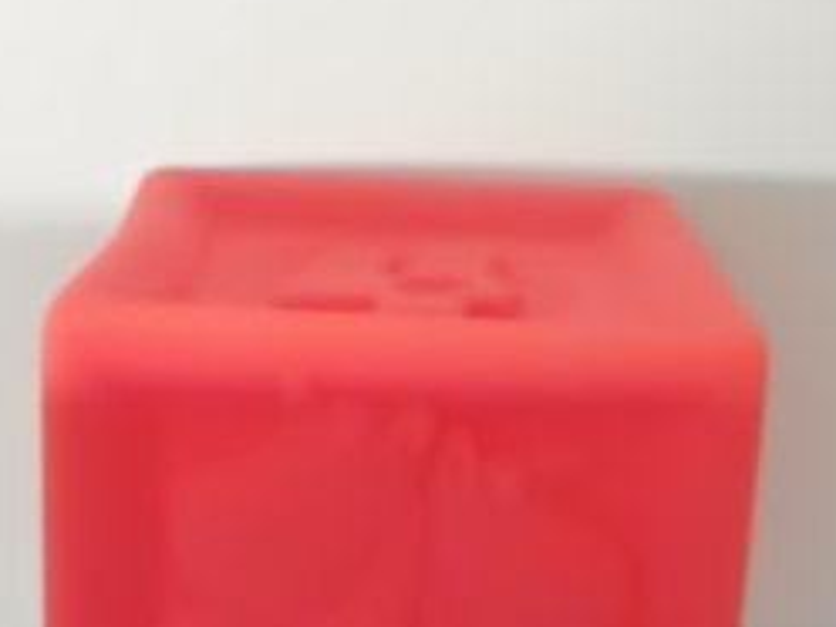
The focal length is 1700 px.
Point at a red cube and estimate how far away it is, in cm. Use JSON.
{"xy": [402, 446], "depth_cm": 12.5}
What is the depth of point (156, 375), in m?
0.12
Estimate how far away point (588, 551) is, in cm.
12.8
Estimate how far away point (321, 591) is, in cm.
12.8
